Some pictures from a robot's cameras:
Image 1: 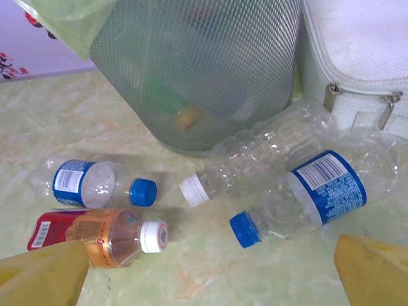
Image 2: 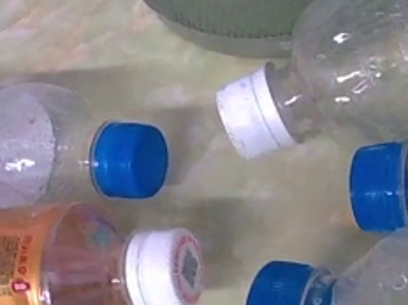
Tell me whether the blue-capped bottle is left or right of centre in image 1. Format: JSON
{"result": "right"}
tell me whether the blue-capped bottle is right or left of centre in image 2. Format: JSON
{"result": "left"}
